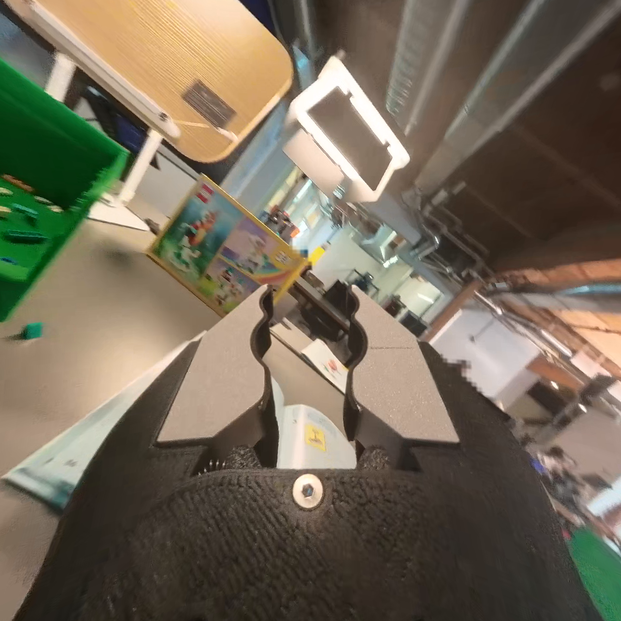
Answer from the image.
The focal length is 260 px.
1. what depth is the small teal brick at column 33, row 330 at
(in cm) Tell me briefly.
Maybe 15.8 centimetres.
2. Estimate the distance between the camera and the white paper sheet at column 101, row 423. (in cm) Answer in a sentence.
The white paper sheet at column 101, row 423 sits about 13.3 centimetres away.
3. For the wooden-topped table at column 174, row 67 and the grey table at column 84, row 336, whose distance to the camera is larger? Answer in a sentence.
The wooden-topped table is the farther one.
4. How far into the scene is pixel column 209, row 381, counting from the camera? (in cm) Tell me briefly.
About 7.9 centimetres from the camera.
5. Is distance camera to the green bin at column 40, row 188 smaller than 69 centimetres?
Yes.
6. Who is nearer to the camera, pixel column 1, row 310 or the colourful set box at column 222, row 258? Tell me briefly.
Pixel column 1, row 310, I think.
